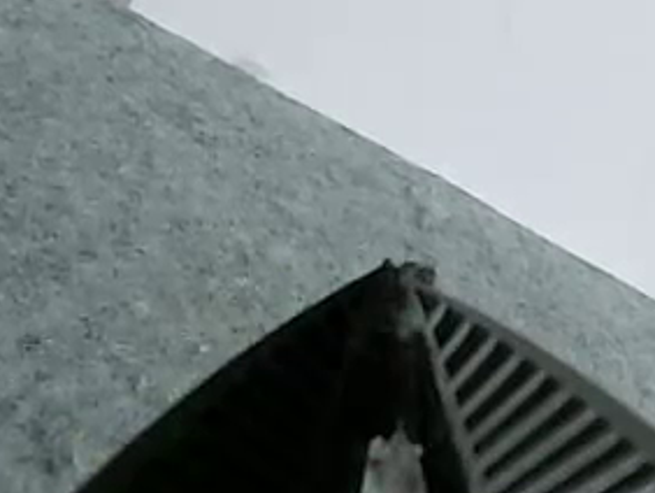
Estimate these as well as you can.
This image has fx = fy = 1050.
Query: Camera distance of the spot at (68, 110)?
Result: Maybe 370mm.
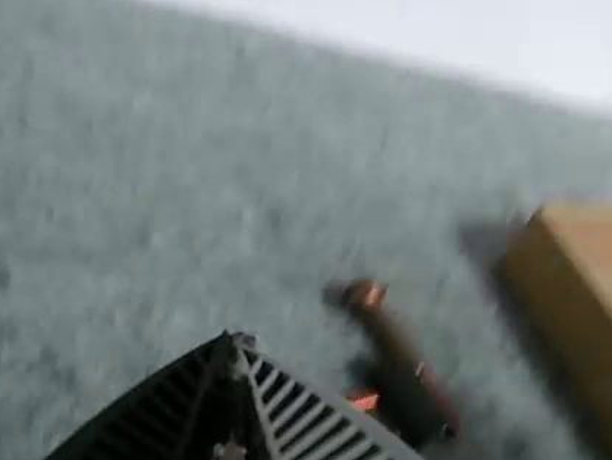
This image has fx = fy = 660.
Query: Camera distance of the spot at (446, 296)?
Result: Maybe 311mm.
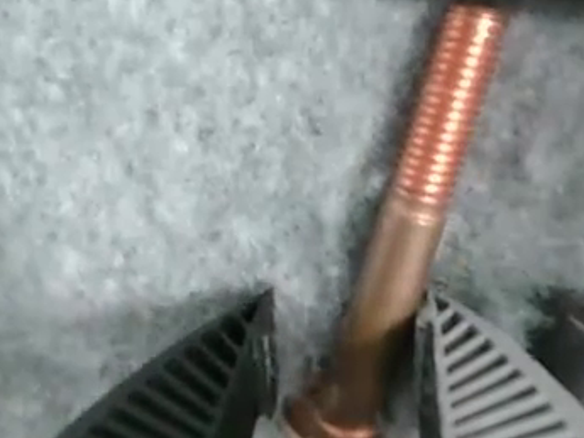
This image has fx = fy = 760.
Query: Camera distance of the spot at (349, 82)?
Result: Maybe 115mm.
